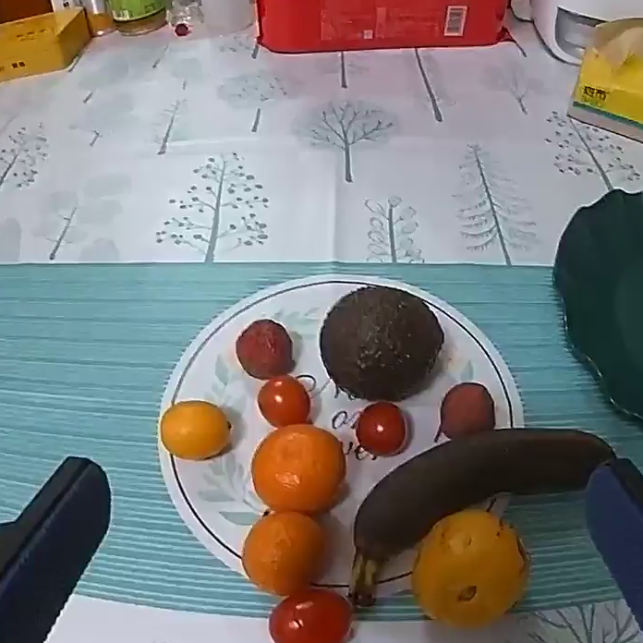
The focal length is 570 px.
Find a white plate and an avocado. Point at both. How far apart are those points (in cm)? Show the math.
White plate: at (213, 495), depth ≈ 28.0 cm
Avocado: at (378, 337), depth ≈ 28.3 cm
Offset across the image ≈ 11.9 cm
Depth offset = 28.3 - 28.0 = 0.3 cm
Distance = √(offset across the image² + depth offset²) = √(11.9² + 0.3²) = 11.9 cm
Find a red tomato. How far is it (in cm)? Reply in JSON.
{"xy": [306, 624], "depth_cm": 21.3}
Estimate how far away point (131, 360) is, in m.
0.33
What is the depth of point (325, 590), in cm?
23.1
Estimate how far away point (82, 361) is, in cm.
33.2
